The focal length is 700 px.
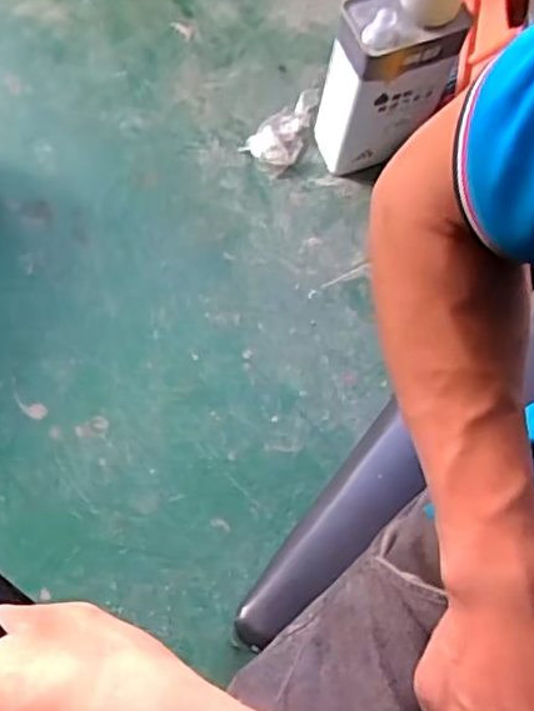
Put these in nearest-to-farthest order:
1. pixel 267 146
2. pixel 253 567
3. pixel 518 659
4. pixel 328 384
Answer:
pixel 518 659, pixel 253 567, pixel 328 384, pixel 267 146

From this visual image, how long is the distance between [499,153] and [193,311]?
34.79 inches

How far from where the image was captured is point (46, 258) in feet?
3.894

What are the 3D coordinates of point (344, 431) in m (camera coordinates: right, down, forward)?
(0.116, 0.125, 1.098)

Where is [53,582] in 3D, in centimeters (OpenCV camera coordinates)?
(-31.3, 33.5, 96.8)

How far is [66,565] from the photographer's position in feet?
3.215

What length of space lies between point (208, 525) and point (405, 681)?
63.4cm

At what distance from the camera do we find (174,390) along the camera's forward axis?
1.110 meters

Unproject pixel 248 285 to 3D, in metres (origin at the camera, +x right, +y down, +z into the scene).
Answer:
(-0.037, -0.109, 1.202)

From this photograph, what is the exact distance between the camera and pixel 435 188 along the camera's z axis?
367 mm

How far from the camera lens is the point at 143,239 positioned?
122.3 cm

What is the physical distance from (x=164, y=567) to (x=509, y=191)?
812 mm

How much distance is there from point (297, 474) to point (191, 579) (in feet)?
0.740

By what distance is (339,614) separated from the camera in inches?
18.21

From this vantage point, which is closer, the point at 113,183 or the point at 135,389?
the point at 135,389

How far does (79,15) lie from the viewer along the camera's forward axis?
1.364m

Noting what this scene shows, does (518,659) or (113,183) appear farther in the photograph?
(113,183)

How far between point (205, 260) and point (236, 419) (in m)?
0.293

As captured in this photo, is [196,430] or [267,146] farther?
[267,146]

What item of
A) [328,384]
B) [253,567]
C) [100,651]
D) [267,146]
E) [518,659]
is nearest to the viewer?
[100,651]

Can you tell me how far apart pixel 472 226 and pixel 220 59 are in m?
1.125

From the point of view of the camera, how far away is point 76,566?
97.9 centimetres

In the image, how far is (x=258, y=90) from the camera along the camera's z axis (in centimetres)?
134.0
